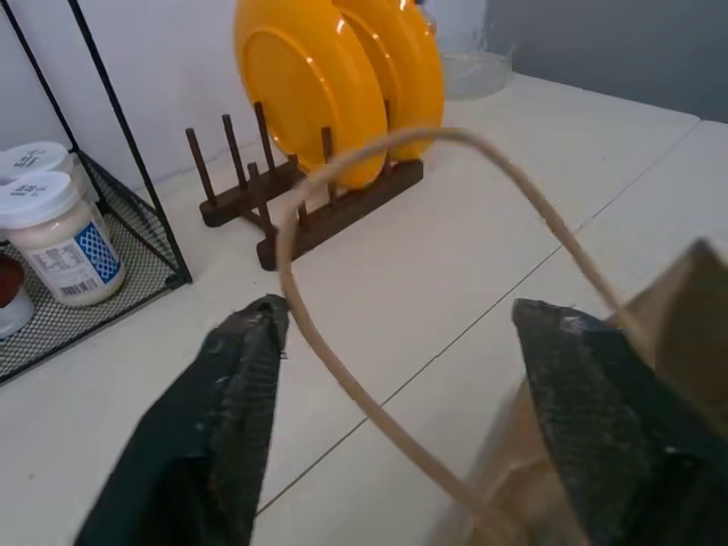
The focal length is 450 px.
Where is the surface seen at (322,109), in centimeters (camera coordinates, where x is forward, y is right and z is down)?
(35.8, -3.5, -13.3)

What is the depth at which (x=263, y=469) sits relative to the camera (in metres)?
0.083

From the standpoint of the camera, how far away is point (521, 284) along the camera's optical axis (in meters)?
0.346

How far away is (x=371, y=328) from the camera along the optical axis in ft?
1.045

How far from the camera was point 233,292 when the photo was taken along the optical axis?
361mm

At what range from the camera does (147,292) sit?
1.202ft

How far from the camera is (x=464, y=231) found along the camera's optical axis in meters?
0.399

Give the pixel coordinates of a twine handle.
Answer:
(349, 387)

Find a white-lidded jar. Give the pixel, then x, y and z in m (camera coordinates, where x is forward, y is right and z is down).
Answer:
(51, 233), at (0.311, -0.221, -0.030)

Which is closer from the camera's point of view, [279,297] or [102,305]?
[279,297]

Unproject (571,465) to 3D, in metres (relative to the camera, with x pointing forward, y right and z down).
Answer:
(0.077, 0.036, 0.033)

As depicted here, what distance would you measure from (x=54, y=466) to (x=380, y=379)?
201 mm

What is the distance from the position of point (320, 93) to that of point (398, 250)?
141mm

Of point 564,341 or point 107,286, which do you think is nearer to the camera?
point 564,341

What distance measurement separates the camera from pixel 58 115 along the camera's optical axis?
0.417 metres

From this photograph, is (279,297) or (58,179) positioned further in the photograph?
(58,179)

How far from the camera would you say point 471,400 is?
0.271 metres

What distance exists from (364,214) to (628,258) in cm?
22.7

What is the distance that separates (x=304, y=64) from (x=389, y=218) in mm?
150
